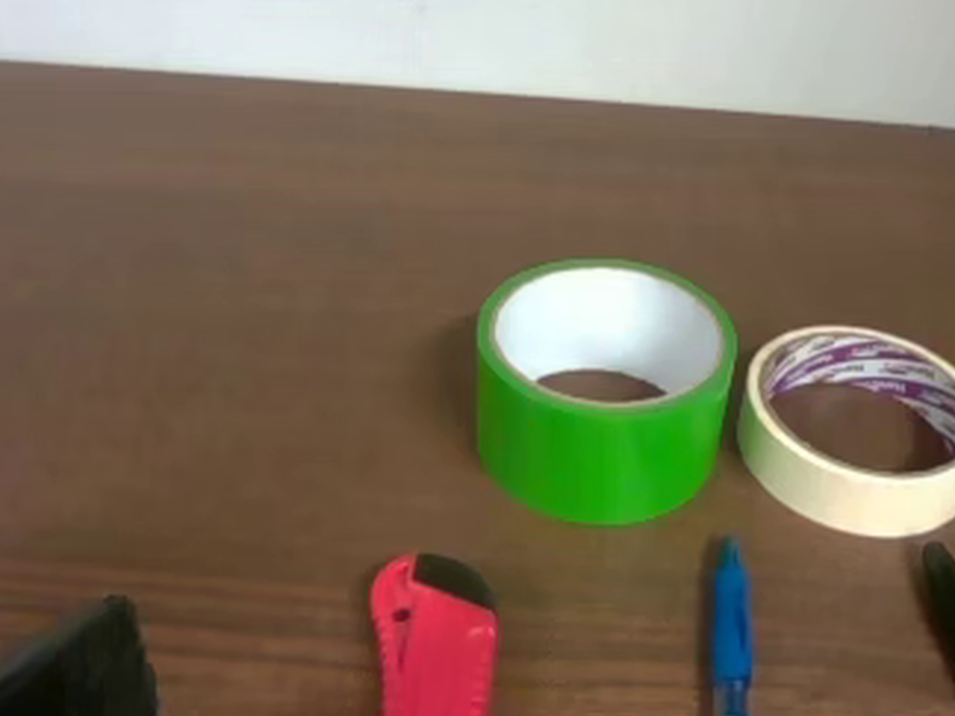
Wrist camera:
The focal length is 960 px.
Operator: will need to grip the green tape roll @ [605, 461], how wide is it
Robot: Looks like 8.1 cm.
